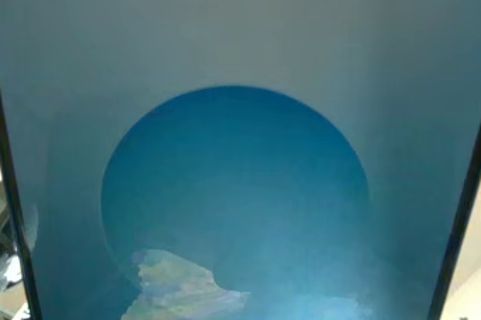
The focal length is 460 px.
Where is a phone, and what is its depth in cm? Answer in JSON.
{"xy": [244, 78], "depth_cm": 6.9}
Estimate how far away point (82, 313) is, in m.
0.087
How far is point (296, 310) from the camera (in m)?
0.086
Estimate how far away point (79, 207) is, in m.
0.079
